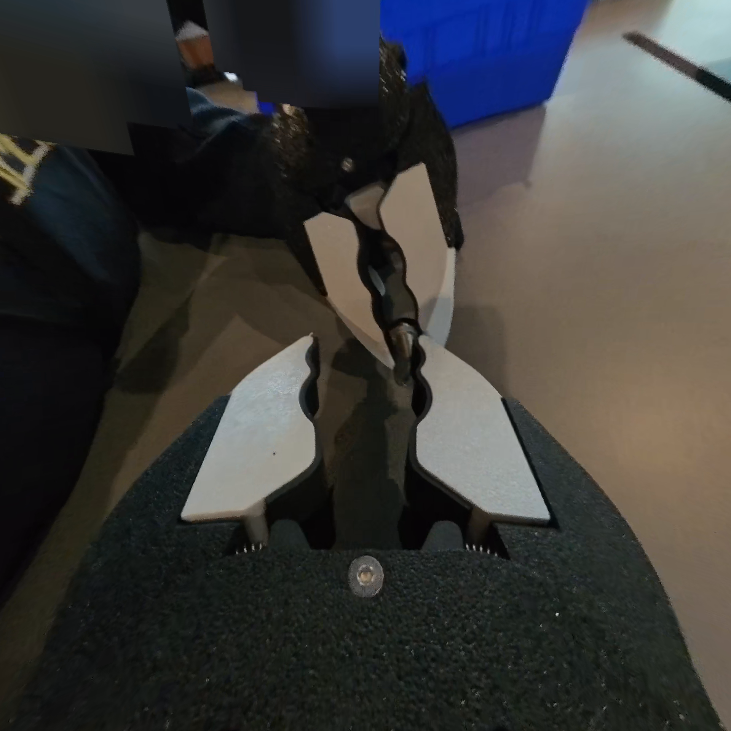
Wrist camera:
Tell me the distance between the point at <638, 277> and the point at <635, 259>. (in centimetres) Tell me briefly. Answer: As the crow flies, the point at <638, 277> to the point at <635, 259> is 1.6 centimetres.
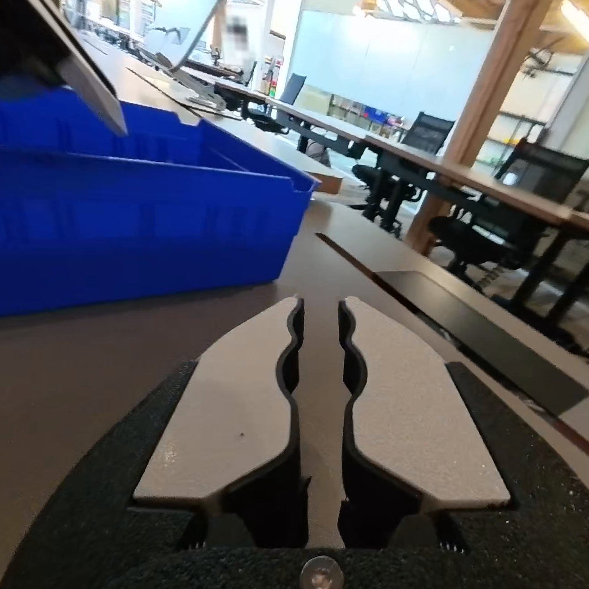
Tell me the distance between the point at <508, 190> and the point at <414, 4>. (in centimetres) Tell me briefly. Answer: As the crow flies, the point at <508, 190> to the point at <414, 4> is 421.2 centimetres.
